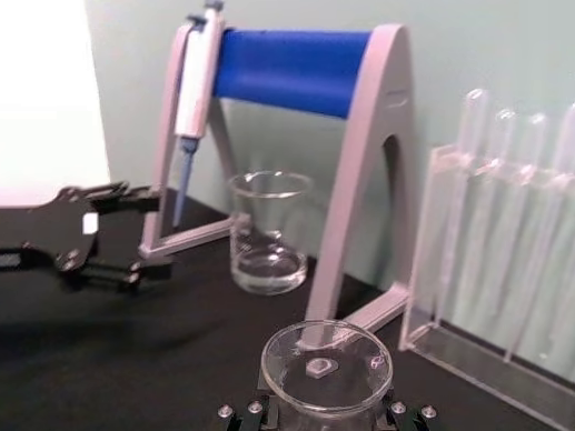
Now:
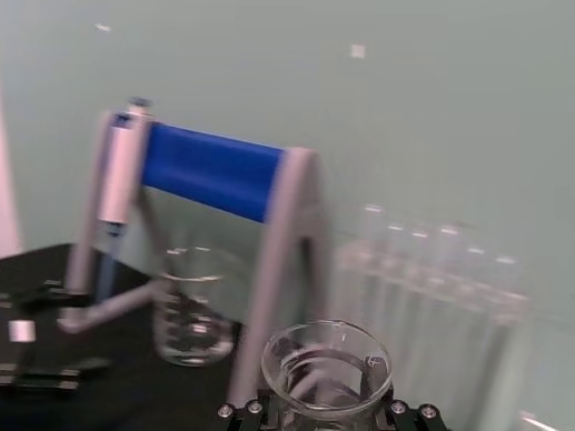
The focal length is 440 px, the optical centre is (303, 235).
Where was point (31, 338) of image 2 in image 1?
[96, 229]
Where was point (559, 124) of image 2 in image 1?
out of view
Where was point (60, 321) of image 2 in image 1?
[141, 248]
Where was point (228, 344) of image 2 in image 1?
[301, 275]
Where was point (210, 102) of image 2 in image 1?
[289, 11]
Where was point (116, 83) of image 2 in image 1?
[194, 9]
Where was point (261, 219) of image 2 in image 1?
[343, 115]
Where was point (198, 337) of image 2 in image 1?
[271, 266]
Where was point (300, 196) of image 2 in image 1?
[389, 82]
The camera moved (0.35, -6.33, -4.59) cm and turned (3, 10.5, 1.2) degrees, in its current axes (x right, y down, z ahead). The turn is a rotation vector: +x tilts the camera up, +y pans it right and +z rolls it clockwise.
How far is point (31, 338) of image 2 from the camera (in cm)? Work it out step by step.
Match in image 1: (96, 229)
Lens distortion: small
Without the rotation = (96, 229) rotated by (-3, -10.5, -1.2) degrees = (-13, 258)
Disparity in y = 258 - 338 = -80 px
Pixels from centre = 258 - 235 = 23 px
Depth = (focal length * move down - pixels from centre * move ahead) / disparity = (440 * (-6.33) - 23 * (-4.59)) / (-80) = (-2785.2 - (-105.57)) / (-80) = -2679.63 / (-80) = 33.5 cm
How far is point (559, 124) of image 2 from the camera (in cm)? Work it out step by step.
Match in image 1: out of view, so can't triangulate
Depth by eye ≈ 33.5 cm
